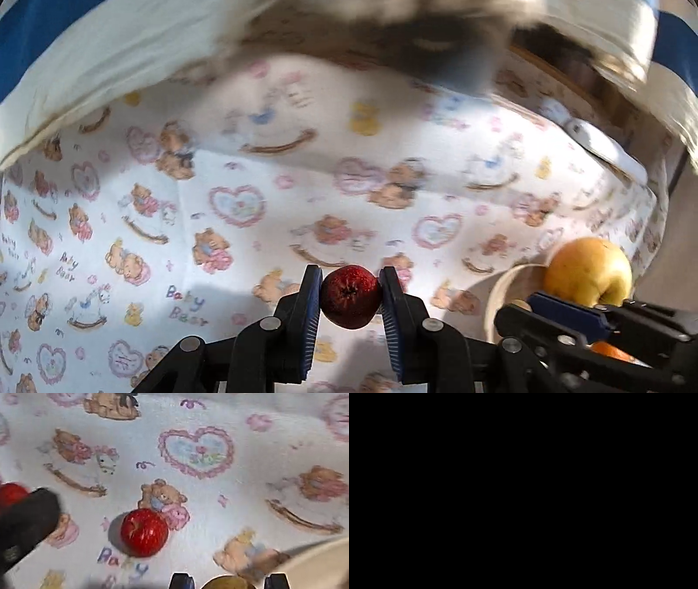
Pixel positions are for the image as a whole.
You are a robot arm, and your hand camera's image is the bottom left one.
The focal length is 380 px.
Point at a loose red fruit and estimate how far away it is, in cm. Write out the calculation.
Pixel: (144, 532)
Endpoints: (134, 510), (156, 554)
Size in pixels = sqrt((156 - 134)**2 + (554 - 510)**2) = 49 px
True size ~ 2.5 cm
Depth = focal length * true size / size in pixels = 380 * 2.5 / 49 = 19.4 cm
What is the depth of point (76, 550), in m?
0.20
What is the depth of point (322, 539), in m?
0.20
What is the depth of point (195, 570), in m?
0.20
